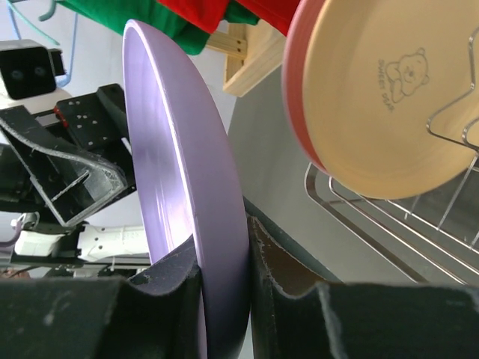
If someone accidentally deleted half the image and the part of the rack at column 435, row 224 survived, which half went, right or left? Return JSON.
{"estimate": "left"}
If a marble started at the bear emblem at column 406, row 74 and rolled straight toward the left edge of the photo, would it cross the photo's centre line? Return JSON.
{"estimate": "yes"}
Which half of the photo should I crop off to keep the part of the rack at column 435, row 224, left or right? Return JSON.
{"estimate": "left"}
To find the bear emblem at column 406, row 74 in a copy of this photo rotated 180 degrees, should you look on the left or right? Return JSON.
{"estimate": "left"}
